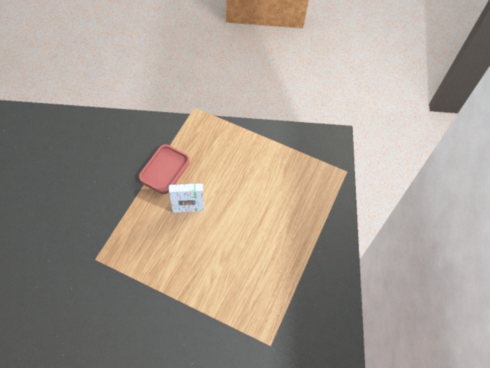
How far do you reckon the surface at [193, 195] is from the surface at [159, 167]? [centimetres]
13.0 cm

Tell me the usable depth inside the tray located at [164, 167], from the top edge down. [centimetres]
0.8 cm

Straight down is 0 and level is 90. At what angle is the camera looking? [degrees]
29°

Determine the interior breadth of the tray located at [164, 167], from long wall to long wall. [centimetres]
5.8 cm

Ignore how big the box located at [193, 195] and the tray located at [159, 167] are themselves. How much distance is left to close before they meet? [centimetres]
2.9 cm

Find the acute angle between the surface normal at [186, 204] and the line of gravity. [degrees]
90°

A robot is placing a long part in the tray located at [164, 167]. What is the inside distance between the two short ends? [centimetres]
8.5 cm

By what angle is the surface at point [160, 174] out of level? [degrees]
0°

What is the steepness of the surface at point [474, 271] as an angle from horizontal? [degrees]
90°

